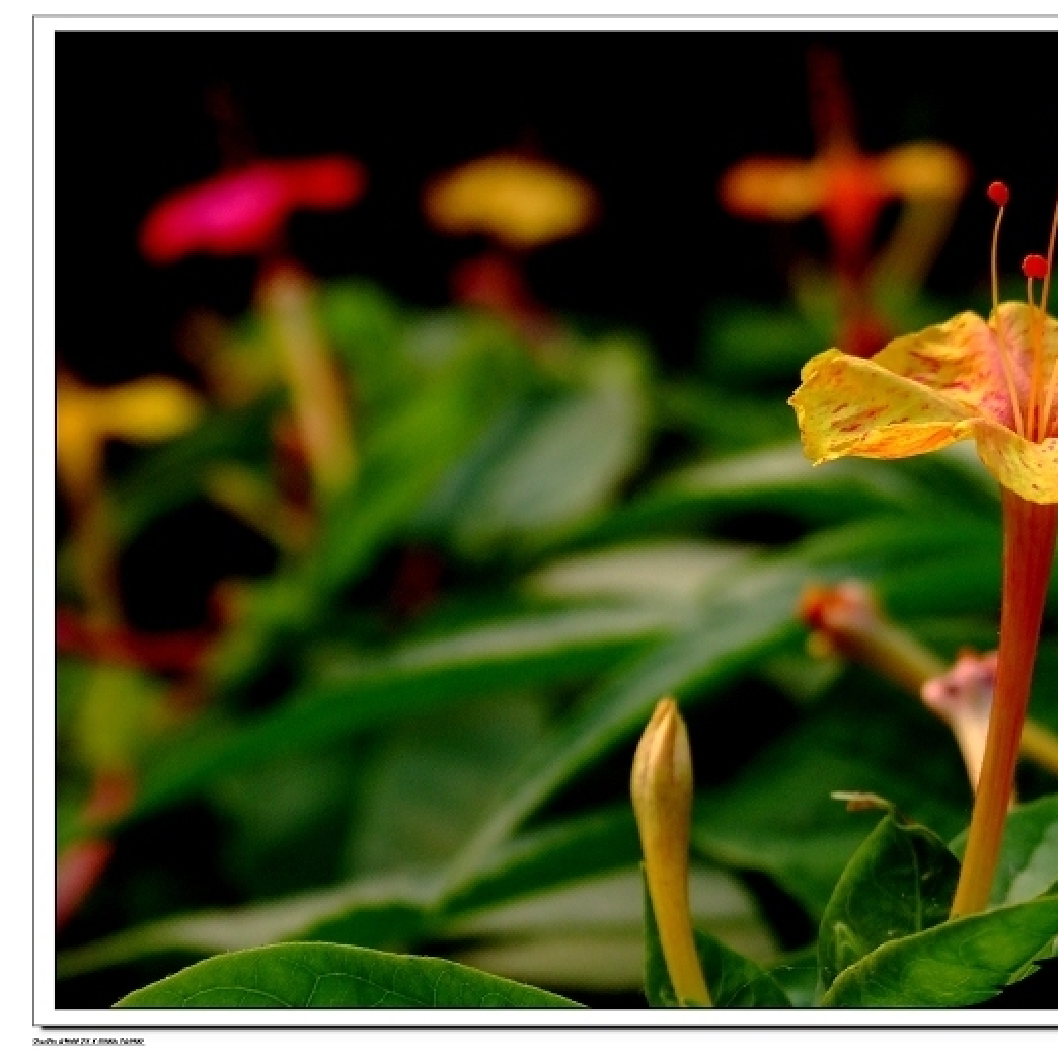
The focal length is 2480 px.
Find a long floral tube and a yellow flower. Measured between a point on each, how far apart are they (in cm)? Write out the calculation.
Long floral tube: at (1010, 690), depth ≈ 19.6 cm
Yellow flower: at (1040, 444), depth ≈ 19.0 cm
Gap in the image plane ≈ 1.9 cm
Depth gap = 19.6 - 19.0 = 0.6 cm
Straight-line distance = √(gap in the image plane² + depth gap²) = √(1.9² + 0.6²) = 2.0 cm
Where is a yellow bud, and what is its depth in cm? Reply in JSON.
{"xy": [667, 844], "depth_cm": 20.2}
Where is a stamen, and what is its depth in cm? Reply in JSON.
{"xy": [1048, 262], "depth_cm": 20.7}
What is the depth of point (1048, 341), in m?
0.21
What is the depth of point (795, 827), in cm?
24.3
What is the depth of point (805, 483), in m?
0.30
